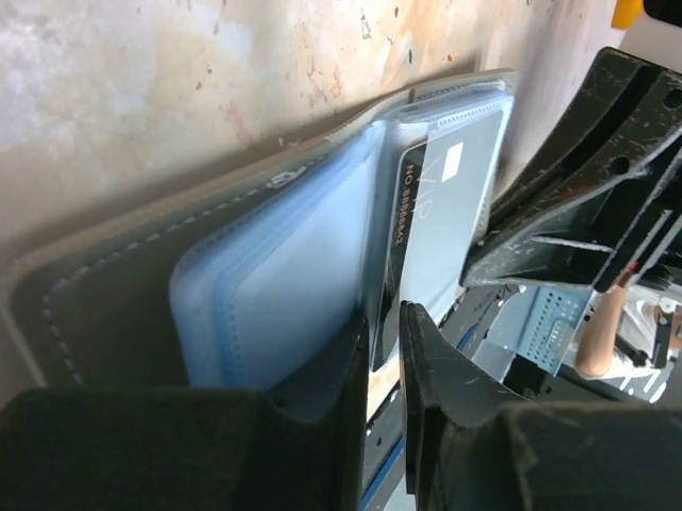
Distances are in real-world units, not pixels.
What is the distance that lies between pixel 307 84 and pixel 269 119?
1.2cm

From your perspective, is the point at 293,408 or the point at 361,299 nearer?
the point at 293,408

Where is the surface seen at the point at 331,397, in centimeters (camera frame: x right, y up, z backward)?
(-0.1, -2.4, -7.7)

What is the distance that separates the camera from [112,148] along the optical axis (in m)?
0.064

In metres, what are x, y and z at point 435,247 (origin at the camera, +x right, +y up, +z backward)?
(0.032, 0.003, -0.154)

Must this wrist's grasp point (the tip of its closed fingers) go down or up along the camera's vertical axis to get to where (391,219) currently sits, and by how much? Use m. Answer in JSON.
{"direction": "up", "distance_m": 0.029}

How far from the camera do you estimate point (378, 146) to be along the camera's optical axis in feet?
0.363

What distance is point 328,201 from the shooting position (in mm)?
95

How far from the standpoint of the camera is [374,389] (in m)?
0.208

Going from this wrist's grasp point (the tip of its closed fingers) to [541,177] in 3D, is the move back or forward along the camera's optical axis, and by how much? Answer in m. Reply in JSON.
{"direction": "forward", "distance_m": 0.047}

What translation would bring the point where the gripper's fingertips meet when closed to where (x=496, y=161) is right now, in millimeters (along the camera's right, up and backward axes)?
(40, 54, -14)

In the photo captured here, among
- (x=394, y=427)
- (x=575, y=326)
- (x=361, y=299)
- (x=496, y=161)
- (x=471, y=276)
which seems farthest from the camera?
(x=575, y=326)

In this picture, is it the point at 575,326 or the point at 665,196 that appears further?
the point at 575,326

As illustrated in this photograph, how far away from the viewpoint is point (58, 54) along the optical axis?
0.180 feet

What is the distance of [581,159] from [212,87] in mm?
179

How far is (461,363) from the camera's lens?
96 mm

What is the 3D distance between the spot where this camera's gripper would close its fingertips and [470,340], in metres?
0.221

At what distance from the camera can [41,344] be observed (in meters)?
0.066

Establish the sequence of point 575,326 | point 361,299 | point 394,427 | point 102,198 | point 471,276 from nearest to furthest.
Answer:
point 102,198 < point 361,299 < point 471,276 < point 394,427 < point 575,326

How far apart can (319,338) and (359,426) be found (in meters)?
0.024

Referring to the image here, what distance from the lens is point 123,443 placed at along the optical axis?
0.109ft

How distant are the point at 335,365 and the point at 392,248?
44mm

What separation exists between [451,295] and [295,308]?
11.1 cm

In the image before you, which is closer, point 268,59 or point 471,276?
point 268,59

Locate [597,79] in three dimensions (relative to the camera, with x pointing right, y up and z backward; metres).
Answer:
(0.116, 0.080, -0.196)

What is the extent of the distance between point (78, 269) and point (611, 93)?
212 millimetres

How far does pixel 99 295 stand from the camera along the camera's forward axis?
7.0 centimetres
